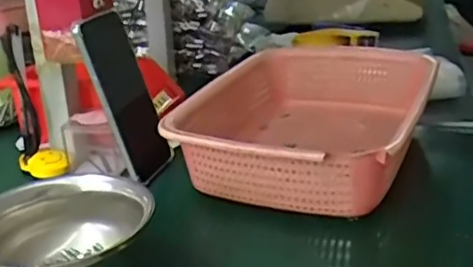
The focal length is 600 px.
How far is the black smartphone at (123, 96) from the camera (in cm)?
59.3
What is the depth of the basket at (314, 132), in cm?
61.7
